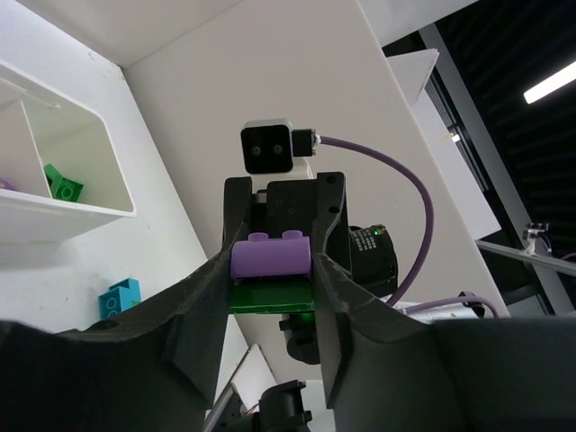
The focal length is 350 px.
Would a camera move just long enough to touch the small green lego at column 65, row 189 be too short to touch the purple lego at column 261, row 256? no
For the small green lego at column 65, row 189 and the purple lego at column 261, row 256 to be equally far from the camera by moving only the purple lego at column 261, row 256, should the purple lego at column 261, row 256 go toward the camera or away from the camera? away from the camera
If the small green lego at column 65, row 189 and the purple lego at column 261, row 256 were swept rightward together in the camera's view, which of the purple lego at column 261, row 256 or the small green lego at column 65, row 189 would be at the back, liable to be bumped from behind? the small green lego
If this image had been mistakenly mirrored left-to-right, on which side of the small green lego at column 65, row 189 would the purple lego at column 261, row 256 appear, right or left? left
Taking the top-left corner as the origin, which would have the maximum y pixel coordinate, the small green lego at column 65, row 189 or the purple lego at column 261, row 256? the purple lego
